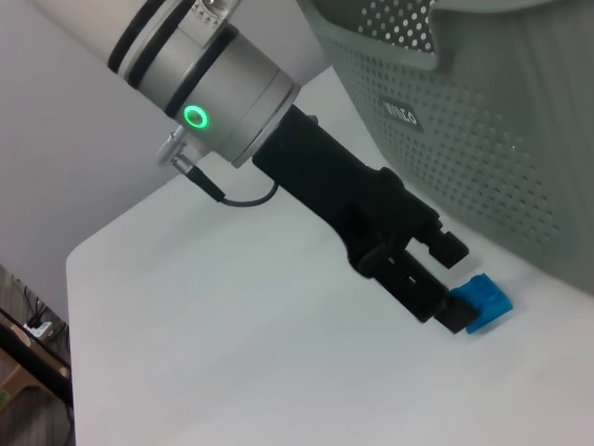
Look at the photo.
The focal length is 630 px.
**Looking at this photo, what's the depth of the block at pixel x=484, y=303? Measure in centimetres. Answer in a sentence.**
The camera sees the block at pixel x=484, y=303 at a depth of 38.5 cm.

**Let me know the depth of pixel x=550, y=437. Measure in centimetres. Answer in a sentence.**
Looking through the camera, pixel x=550, y=437 is about 31.4 cm away.

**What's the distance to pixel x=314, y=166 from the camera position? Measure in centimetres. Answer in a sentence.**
Relative to the camera, pixel x=314, y=166 sits at a depth of 34.1 cm.

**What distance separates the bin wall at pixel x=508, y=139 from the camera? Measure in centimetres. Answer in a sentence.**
Relative to the camera, the bin wall at pixel x=508, y=139 sits at a depth of 30.4 cm.

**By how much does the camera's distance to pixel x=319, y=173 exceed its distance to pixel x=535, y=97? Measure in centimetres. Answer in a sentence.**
The depth offset of pixel x=319, y=173 relative to pixel x=535, y=97 is 7.2 cm.

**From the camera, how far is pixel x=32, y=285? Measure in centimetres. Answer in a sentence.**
Measured from the camera, pixel x=32, y=285 is 86.4 cm away.

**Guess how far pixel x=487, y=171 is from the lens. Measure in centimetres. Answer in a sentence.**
From the viewpoint of this photo, pixel x=487, y=171 is 34.8 cm away.

